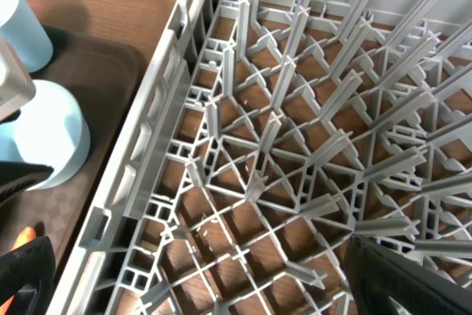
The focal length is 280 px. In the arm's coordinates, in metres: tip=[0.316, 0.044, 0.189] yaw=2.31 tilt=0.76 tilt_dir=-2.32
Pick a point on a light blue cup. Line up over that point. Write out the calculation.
Light blue cup: at (8, 17)
Where the gripper would land: (216, 255)
Gap right in the picture ≈ -0.201 m
Gap up in the picture ≈ 0.223 m
Picture right, in the arm's axes = (cos(yaw), sin(yaw)) = (cos(2.31), sin(2.31)) = (-0.674, 0.739)
Picture up, in the arm's axes = (-sin(yaw), cos(yaw)) = (-0.739, -0.674)
Move = gap right × picture right + gap up × picture up = -0.201 × (-0.674, 0.739) + 0.223 × (-0.739, -0.674) = (-0.029, -0.299) m
Goal = tip + move = (0.316, 0.044) + (-0.029, -0.299) = (0.287, -0.255) m
Length of the move = √((-0.029)² + (-0.299)²) = 0.300 m
Already lined up (within 0.02 m)? 0.300 ≥ 0.02, so no
